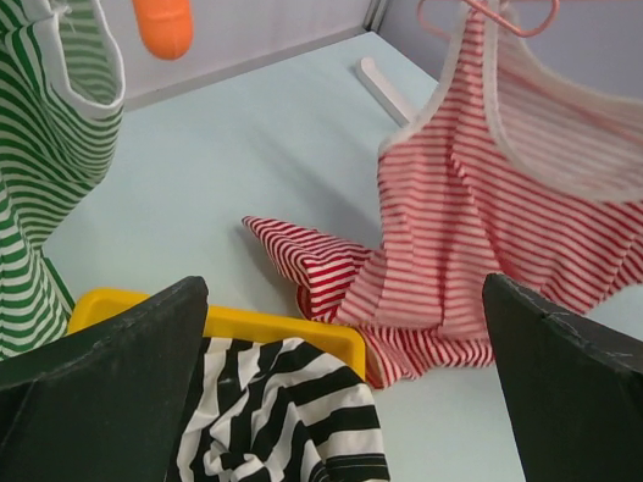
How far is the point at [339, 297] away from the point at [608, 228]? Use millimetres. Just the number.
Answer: 254
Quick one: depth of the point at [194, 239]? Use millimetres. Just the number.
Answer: 533
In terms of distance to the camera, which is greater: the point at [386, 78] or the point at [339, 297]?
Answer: point at [386, 78]
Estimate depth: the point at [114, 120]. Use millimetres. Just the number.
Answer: 215
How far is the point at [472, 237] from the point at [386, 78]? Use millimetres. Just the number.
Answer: 437
